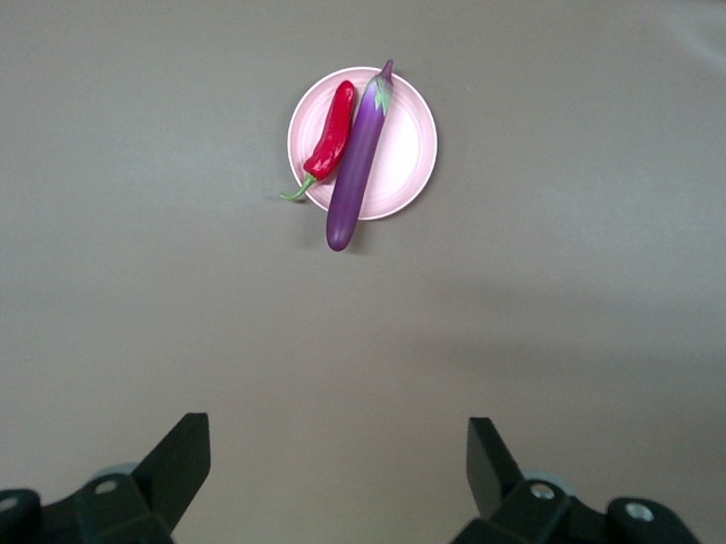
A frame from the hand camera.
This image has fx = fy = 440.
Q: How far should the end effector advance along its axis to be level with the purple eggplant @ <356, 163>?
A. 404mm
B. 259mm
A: A
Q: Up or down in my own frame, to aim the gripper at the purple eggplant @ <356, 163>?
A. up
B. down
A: A
